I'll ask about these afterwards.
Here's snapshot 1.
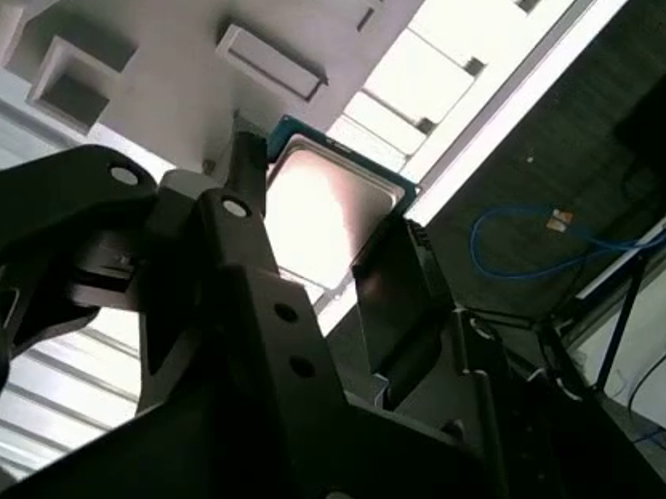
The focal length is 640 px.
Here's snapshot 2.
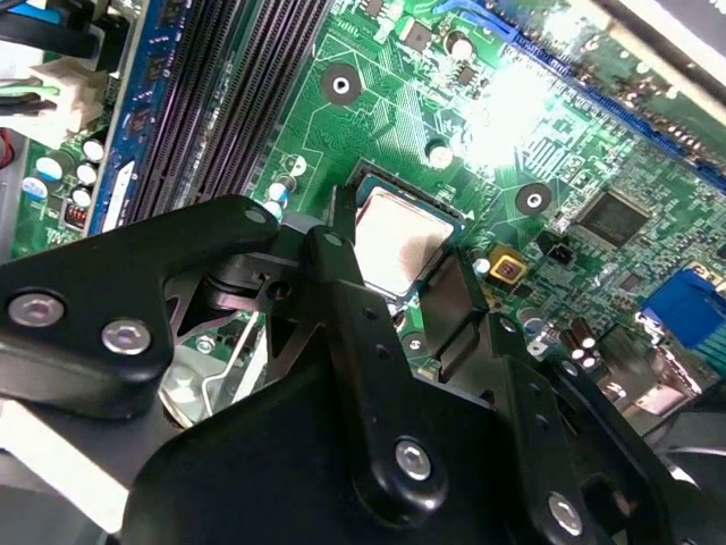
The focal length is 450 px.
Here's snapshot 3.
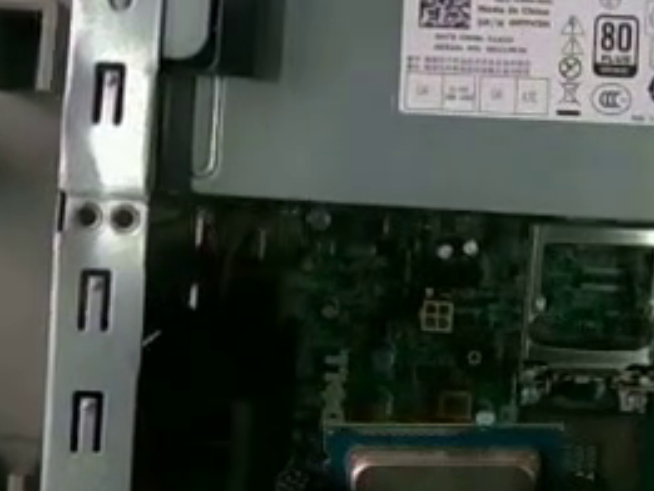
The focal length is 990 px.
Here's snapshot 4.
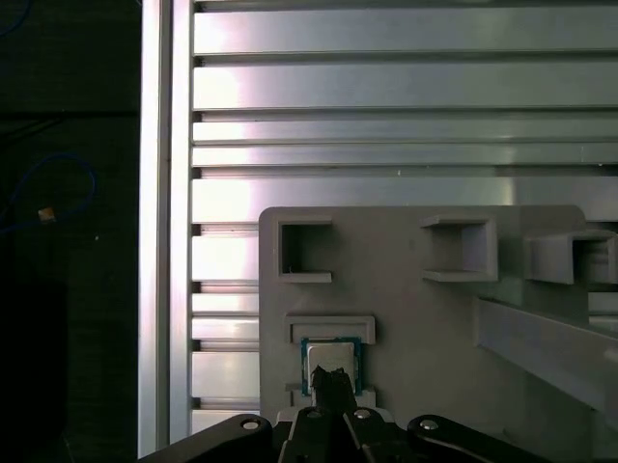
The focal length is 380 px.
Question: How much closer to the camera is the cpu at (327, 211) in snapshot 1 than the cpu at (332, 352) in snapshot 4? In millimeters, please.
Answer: 90

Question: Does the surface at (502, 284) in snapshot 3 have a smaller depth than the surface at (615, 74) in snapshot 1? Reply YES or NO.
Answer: YES

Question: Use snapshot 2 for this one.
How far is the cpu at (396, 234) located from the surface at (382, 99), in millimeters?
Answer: 44

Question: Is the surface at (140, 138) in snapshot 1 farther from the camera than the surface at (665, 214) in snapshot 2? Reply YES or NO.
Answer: YES

